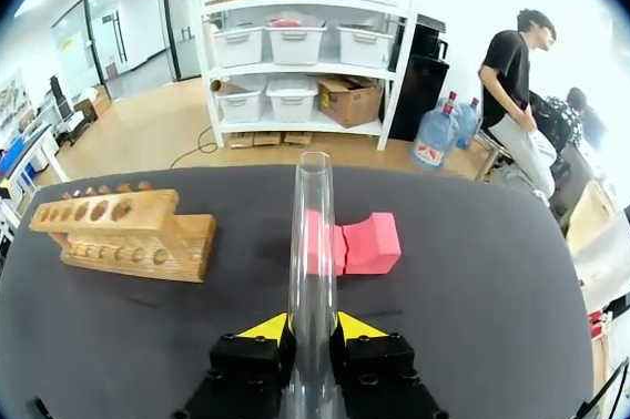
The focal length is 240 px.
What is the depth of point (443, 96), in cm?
148.0
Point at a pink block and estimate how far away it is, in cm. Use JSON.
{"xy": [372, 238], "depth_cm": 18.8}
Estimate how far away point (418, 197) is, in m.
0.270
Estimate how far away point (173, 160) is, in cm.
143.7
